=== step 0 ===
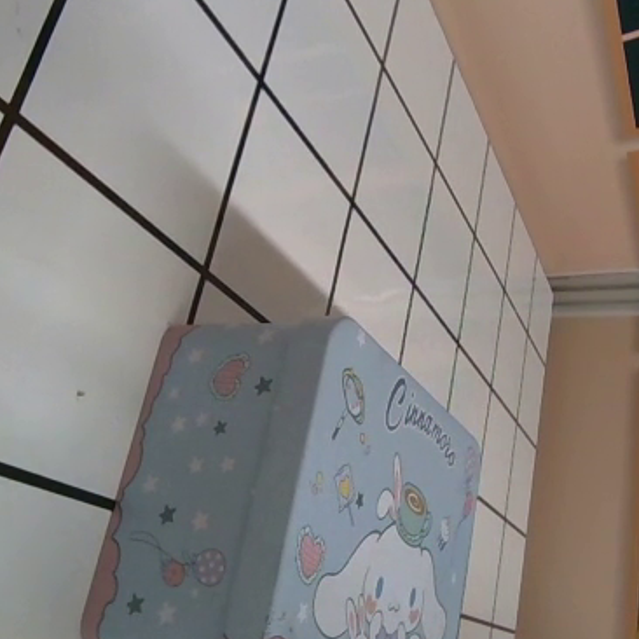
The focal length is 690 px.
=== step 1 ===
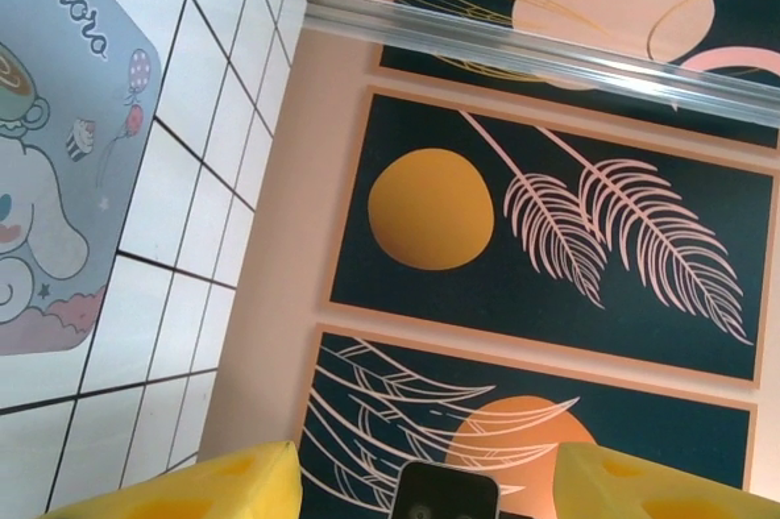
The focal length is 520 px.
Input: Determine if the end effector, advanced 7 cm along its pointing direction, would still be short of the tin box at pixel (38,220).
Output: yes
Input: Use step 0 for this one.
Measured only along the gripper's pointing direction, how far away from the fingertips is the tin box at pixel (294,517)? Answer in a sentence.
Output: Depth-wise, along the approach, the tin box at pixel (294,517) lies in front of the fingers by 9.6 cm.
